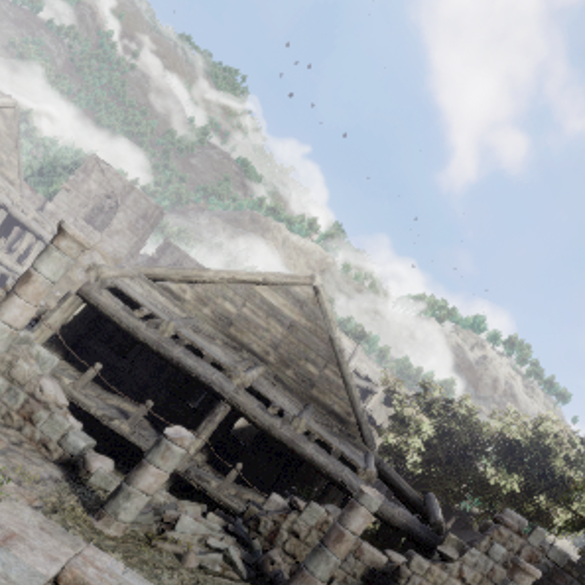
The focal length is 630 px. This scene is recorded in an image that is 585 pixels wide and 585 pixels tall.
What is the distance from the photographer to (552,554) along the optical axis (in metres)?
13.5

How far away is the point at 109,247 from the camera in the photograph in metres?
48.6

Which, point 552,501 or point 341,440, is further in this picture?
point 552,501

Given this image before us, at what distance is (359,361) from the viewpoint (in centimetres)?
3954

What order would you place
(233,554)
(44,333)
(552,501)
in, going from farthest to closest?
(552,501) > (44,333) > (233,554)

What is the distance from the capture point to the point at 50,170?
192ft

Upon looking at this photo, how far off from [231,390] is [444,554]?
6606 mm

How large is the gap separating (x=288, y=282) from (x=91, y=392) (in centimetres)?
632

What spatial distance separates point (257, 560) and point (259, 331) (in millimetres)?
7996

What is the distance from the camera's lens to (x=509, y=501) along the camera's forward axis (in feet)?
87.7

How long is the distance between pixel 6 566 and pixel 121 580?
6.42 feet

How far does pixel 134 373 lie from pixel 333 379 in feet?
18.5

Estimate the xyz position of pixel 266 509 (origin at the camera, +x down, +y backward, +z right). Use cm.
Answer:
(496, -1379, -56)

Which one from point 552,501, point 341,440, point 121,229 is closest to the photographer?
point 341,440

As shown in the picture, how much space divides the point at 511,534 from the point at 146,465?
853 cm

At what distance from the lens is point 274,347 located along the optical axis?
1885cm

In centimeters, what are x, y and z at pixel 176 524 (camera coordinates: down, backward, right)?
(456, -1197, -223)

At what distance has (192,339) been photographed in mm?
16585

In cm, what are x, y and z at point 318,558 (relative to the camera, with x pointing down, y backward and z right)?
(481, -1069, 46)

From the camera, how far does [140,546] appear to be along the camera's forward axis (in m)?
10.7

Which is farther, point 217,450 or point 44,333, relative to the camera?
point 217,450

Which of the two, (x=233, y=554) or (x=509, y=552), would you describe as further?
(x=509, y=552)

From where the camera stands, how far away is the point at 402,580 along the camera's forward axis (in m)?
13.3
